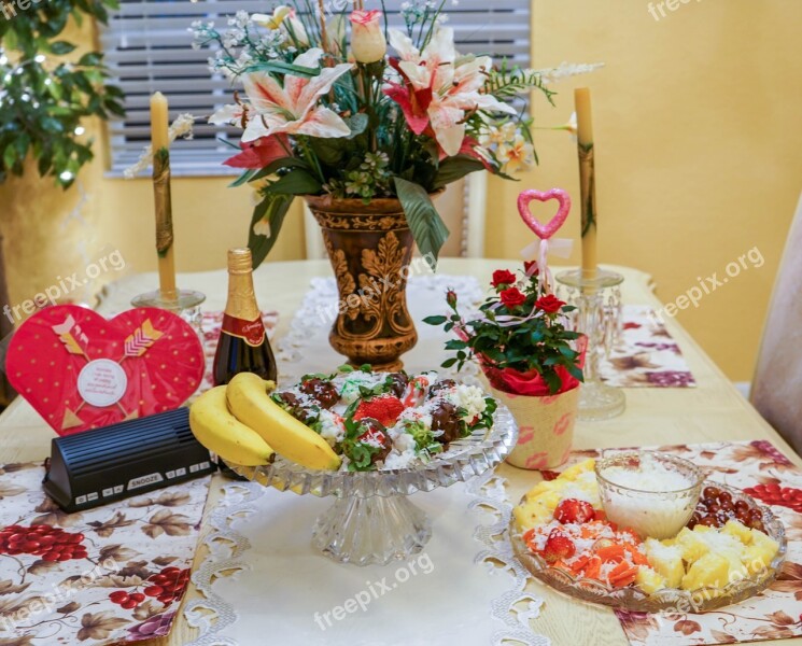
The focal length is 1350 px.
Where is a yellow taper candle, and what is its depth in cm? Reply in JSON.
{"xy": [162, 195], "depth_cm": 167.5}
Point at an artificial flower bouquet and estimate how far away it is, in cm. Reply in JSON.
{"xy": [524, 361], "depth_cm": 148.5}
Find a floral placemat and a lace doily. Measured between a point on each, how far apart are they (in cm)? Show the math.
Floral placemat: at (763, 606), depth ≈ 123.9 cm
Lace doily: at (239, 547), depth ≈ 136.1 cm
Gap in the image plane ≈ 49.5 cm
Depth gap = 136.1 - 123.9 = 12.2 cm
Straight-line distance = √(gap in the image plane² + depth gap²) = √(49.5² + 12.2²) = 51.0 cm
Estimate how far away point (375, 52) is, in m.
1.522
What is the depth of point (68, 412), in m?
1.561
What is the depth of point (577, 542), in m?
1.293
